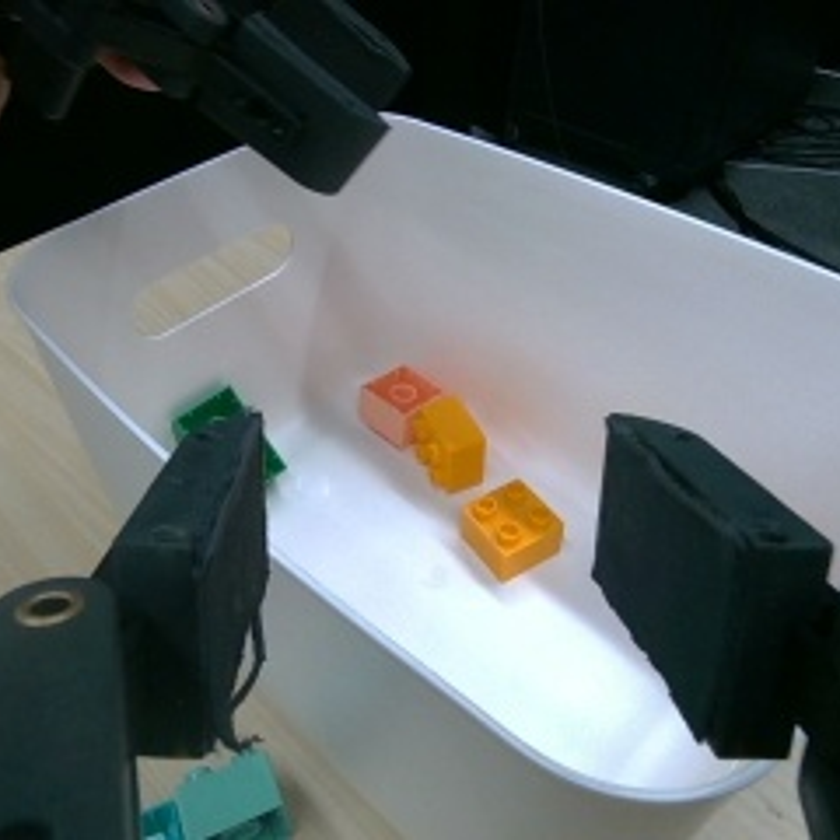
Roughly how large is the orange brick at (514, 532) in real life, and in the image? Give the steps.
Real span ≈ 3.5 cm
Edge pixels: (484, 495), (537, 561)
Span in the image = sqrt((537 - 484)^2 + (561 - 495)^2) = 85 px
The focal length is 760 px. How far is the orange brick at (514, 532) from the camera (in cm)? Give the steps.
Depth = focal length * real span / span in the image = 760 * 3.5 / 85 = 31.3 cm
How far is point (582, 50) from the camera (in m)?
1.648
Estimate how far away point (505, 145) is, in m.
1.891
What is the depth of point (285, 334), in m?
0.366
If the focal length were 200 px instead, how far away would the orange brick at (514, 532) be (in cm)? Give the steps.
Depth = focal length * real span / span in the image = 200 * 3.5 / 85 = 8.2 cm
